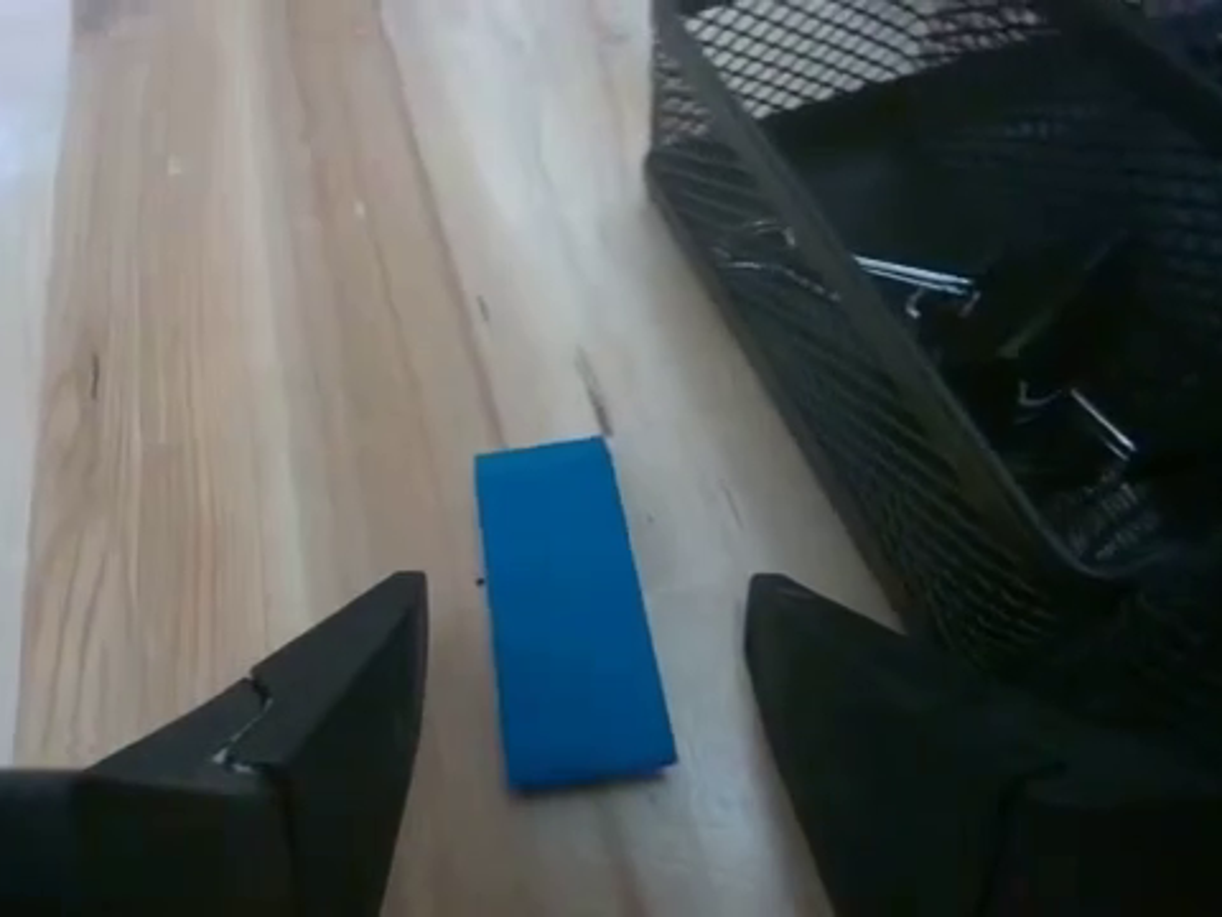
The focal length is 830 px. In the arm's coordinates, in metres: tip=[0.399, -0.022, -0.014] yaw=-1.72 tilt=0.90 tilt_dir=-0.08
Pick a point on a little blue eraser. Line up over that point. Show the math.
Little blue eraser: pixel (566, 610)
Where the gripper would land: (590, 602)
Offset right in the image ≈ -0.003 m
Offset up in the image ≈ -0.001 m
Image right, in the arm's axes = (cos(yaw), sin(yaw)) = (cos(-1.72), sin(-1.72)) = (-0.149, -0.989)
Image up, in the arm's axes = (-sin(yaw), cos(yaw)) = (0.989, -0.149)
Move = offset right * image right + offset up * image up = -0.003 * (-0.149, -0.989) + (-0.001) * (0.989, -0.149) = (-0.001, 0.003) m
New position = tip + move = (0.399, -0.022) + (-0.001, 0.003) = (0.398, -0.019) m
Length of the move = sqrt((-0.001)^2 + 0.003^2) = 0.003 m
Lined up before the move (within 0.02 m)? 0.003 < 0.02, so yes
